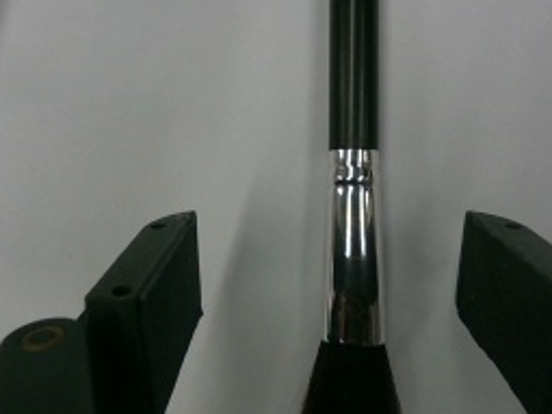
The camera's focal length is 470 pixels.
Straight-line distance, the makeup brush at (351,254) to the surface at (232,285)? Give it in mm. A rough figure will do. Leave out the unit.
43
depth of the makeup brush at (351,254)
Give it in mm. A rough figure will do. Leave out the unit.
98
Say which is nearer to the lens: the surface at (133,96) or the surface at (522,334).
surface at (522,334)
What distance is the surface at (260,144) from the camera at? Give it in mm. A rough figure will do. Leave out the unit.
126
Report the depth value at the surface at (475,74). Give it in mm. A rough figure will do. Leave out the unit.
118
